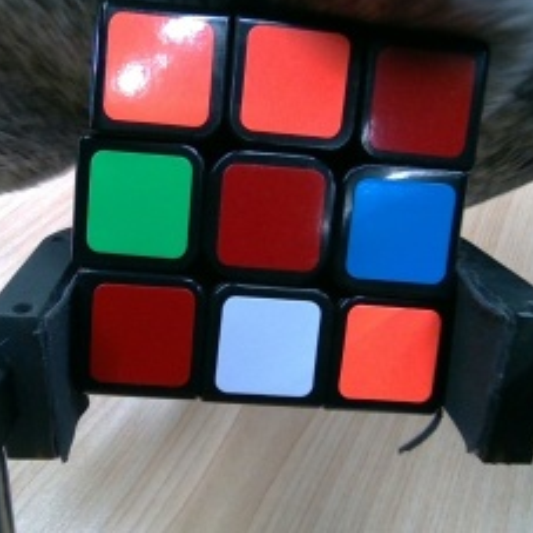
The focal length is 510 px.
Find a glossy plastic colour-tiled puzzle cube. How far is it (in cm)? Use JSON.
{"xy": [278, 146], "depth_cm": 8.0}
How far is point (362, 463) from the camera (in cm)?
16.1
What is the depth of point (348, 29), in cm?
7.7
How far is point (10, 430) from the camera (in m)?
0.075
